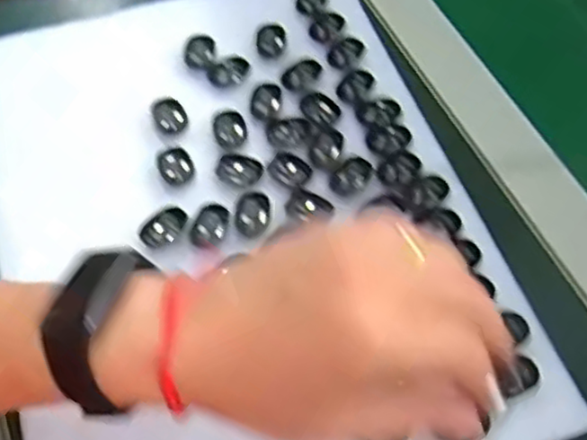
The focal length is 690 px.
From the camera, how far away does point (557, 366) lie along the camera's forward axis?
0.35 metres

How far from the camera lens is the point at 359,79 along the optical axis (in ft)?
1.43

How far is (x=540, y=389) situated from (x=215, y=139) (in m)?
0.22

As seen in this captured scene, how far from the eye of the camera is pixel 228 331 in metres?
0.24

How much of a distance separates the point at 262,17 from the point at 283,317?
0.28 meters

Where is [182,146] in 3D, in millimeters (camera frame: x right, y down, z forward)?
(-65, -43, 403)

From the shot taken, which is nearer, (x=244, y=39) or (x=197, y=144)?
(x=197, y=144)

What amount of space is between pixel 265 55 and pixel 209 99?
0.166ft

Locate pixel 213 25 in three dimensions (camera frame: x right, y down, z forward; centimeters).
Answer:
(-5.3, -12.8, 45.4)

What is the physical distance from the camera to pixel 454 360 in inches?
9.65

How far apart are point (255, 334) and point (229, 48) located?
0.26 metres

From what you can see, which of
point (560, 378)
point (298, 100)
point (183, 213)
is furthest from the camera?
point (298, 100)

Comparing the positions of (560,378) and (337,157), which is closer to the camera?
(560,378)

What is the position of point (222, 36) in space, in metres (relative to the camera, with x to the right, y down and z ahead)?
(-0.046, -0.120, 0.449)

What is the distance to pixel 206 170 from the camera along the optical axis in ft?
1.30

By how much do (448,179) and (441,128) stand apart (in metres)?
0.04

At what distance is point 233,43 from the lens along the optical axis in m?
0.45

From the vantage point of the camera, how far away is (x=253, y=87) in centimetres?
43.4

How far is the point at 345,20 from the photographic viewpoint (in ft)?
1.51

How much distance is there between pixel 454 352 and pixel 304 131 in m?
0.20

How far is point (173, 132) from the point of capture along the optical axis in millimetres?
411

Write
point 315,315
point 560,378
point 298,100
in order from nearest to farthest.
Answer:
point 315,315 < point 560,378 < point 298,100

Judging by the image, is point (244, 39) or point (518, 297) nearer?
point (518, 297)
